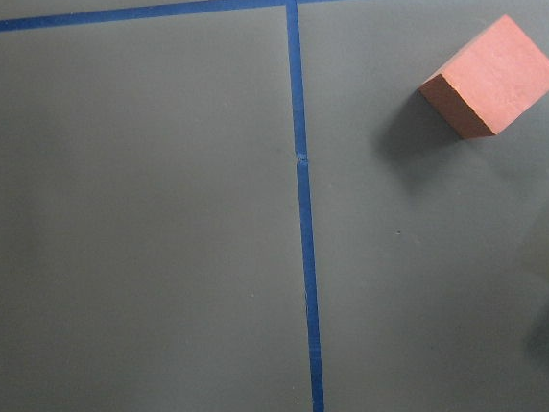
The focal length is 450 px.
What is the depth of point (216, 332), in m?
0.386
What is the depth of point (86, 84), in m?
0.384
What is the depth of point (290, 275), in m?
0.381
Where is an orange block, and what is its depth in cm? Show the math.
Pixel: (500, 73)
Edge pixels: (460, 49), (520, 115)
Span in pixels = sqrt((520 - 460)^2 + (115 - 49)^2) = 89 px
True span: about 6.2 cm
Depth = focal length * true span / span in pixels = 450 * 6.2 / 89 = 31.3 cm
